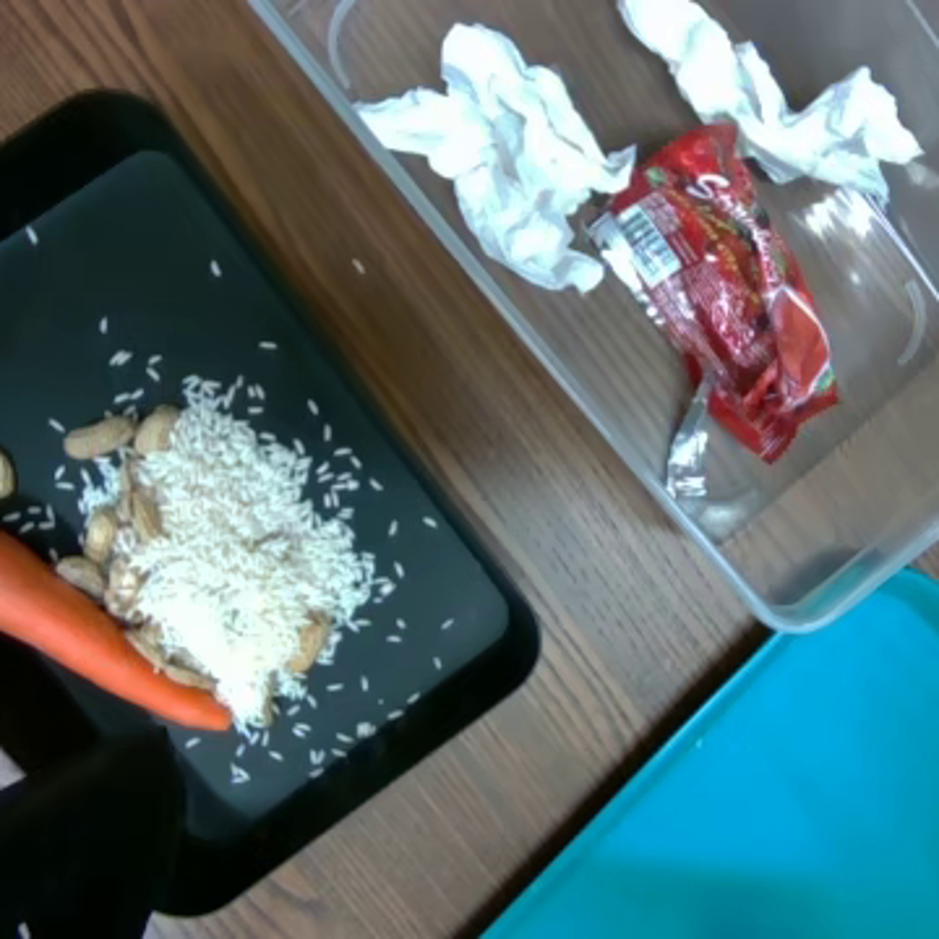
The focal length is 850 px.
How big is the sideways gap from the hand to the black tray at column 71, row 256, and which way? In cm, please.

20.3 cm left

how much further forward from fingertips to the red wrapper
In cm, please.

Roughly 28.4 cm

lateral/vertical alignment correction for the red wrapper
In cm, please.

3.9 cm right; 0.6 cm up

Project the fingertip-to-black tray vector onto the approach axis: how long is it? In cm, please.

Roughly 26.2 cm

